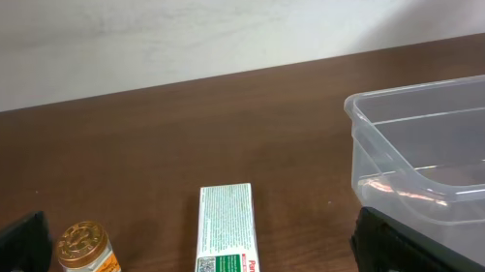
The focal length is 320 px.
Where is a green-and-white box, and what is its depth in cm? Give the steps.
Pixel: (227, 258)
Edge pixels: (198, 235), (255, 235)
Span in the image = 255 − 198 = 57 px
Actual span ≈ 4.7 cm
Distance = focal length × actual span ÷ span in the image = 320 × 4.7 ÷ 57 = 26.4 cm
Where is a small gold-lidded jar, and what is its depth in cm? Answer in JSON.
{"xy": [84, 254], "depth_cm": 23.8}
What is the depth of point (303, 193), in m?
0.33
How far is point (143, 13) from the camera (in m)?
0.57
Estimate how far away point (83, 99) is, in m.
0.63
